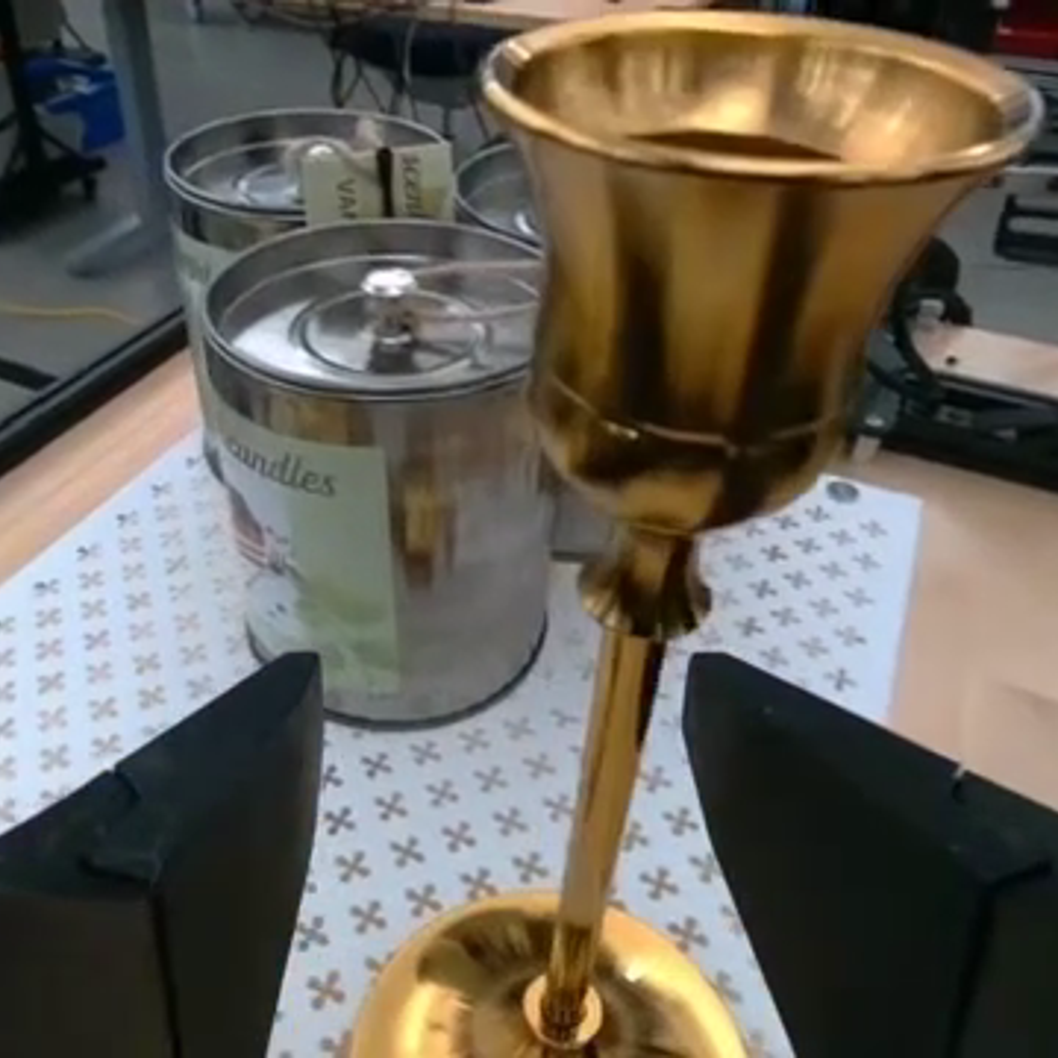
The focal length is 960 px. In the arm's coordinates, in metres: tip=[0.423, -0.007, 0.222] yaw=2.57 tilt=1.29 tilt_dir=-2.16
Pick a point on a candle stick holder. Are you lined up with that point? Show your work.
Candle stick holder: at (756, 265)
Where the gripper would land if lowered vertically: (461, 1037)
Error right in the picture ≈ 0.009 m
Error up in the picture ≈ -0.016 m, ignoring height (the point only appears above the landing spot because of the viewpoint)
Picture right, in the arm's axes = (cos(yaw), sin(yaw)) = (cos(2.57), sin(2.57)) = (-0.841, 0.541)
Picture up, in the arm's axes = (-sin(yaw), cos(yaw)) = (-0.541, -0.841)
Move = error right · picture right + error up · picture up = 0.009 · (-0.841, 0.541) + (-0.016) · (-0.541, -0.841) = (0.001, 0.018) m
New position = tip + move = (0.423, -0.007) + (0.001, 0.018) = (0.424, 0.011) m
Distance to move = √(0.001² + 0.018²) = 0.018 m
Lined up (within 0.02 m)? 0.018 < 0.02, so yes
